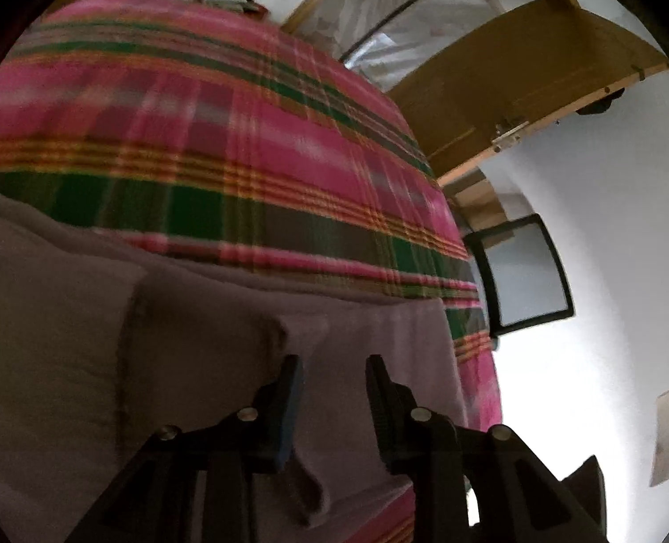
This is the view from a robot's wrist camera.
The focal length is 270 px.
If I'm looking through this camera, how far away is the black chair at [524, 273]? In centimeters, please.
It's roughly 84.1 centimeters from the lens.
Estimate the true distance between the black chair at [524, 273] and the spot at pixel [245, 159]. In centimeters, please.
Looks like 102.3 centimeters.
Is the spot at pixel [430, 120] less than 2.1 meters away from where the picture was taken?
yes
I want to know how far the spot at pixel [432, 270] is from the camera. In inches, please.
The camera is 11.9 inches from the spot at pixel [432, 270].
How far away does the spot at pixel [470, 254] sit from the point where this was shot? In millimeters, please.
That's 1032 millimeters.
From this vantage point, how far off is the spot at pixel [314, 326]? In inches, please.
It's roughly 5.3 inches from the lens.
